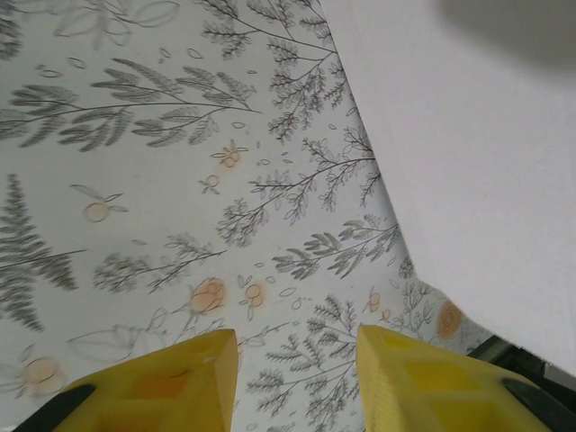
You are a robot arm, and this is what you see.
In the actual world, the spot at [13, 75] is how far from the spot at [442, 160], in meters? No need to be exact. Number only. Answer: 0.18
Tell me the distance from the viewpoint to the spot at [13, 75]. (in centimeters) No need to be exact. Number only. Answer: 12
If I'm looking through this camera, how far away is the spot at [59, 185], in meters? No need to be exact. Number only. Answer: 0.14
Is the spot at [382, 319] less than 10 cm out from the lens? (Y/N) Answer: N.
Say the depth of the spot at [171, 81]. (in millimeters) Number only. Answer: 154
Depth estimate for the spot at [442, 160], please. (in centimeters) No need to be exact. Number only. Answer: 17
